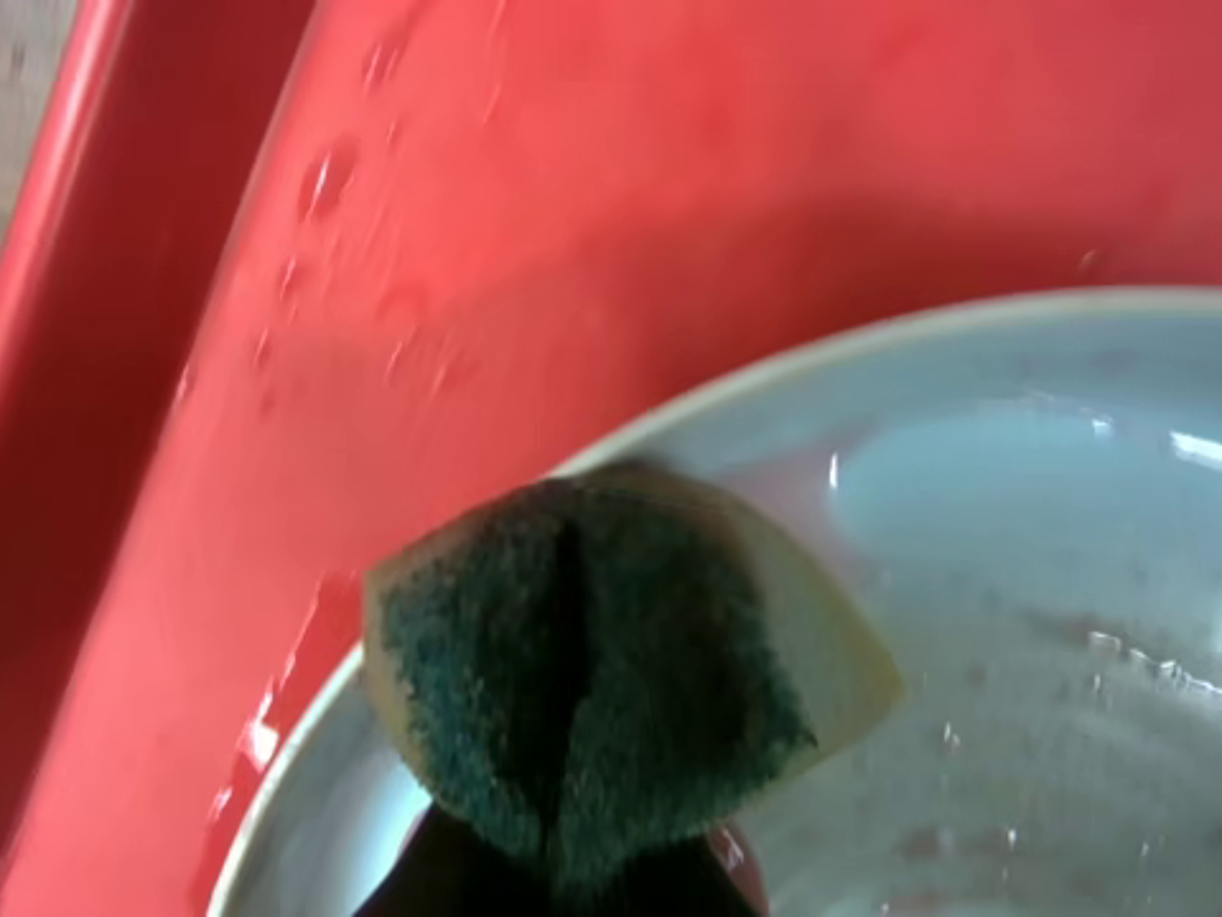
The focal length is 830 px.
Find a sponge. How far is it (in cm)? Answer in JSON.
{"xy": [630, 661], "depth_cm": 7.0}
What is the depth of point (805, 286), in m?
0.091
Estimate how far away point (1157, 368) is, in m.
0.084
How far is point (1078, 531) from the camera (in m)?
0.090
